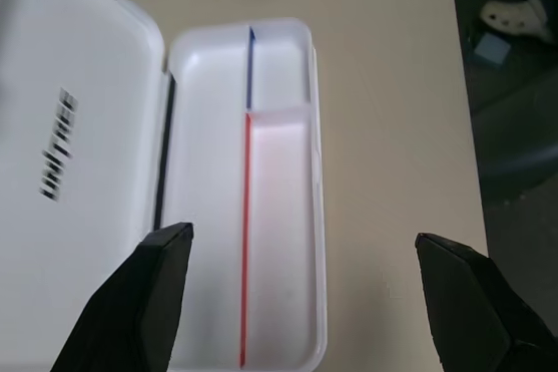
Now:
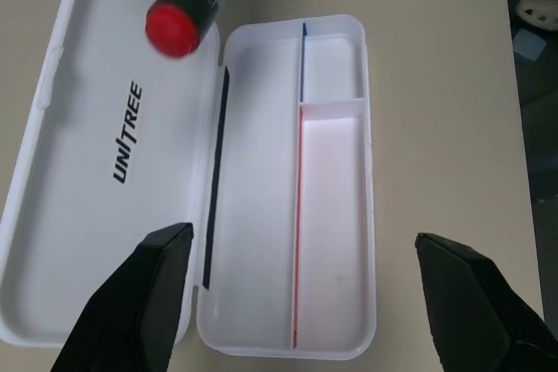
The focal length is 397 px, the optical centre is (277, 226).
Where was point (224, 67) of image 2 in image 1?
[169, 74]
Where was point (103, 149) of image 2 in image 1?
[29, 163]
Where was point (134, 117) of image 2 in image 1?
[66, 129]
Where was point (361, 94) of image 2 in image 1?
[309, 100]
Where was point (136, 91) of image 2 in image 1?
[67, 100]
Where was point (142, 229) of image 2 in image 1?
[80, 248]
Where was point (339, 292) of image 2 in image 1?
[288, 307]
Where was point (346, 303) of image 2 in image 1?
[295, 318]
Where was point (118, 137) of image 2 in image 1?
[46, 150]
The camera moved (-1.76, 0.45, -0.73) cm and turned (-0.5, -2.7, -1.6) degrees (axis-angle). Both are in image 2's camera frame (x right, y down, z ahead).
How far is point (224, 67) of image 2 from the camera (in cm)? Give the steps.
In image 1: (169, 74)
Lens distortion: small
With the camera's turn undone = (169, 74) rotated by (0.5, 2.7, 1.6) degrees = (193, 69)
Parallax in x = 193 - 224 = -31 px
Pixels from centre = 193 - 277 = -84 px
Depth = (focal length * move right - pixels from centre * move ahead) / parallax = (397 * (-1.76) - (-84) * (-0.73)) / (-31) = (-698.72 - 61.32) / (-31) = -760.04 / (-31) = 24.5 cm
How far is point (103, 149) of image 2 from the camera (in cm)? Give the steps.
In image 1: (29, 163)
Lens distortion: small
With the camera's turn undone = (29, 163) rotated by (0.5, 2.7, 1.6) degrees = (56, 155)
Parallax in x = 56 - 103 = -47 px
Pixels from centre = 56 - 277 = -221 px
Depth = (focal length * move right - pixels from centre * move ahead) / parallax = (397 * (-1.76) - (-221) * (-0.73)) / (-47) = (-698.72 - 161.33) / (-47) = -860.05 / (-47) = 18.3 cm
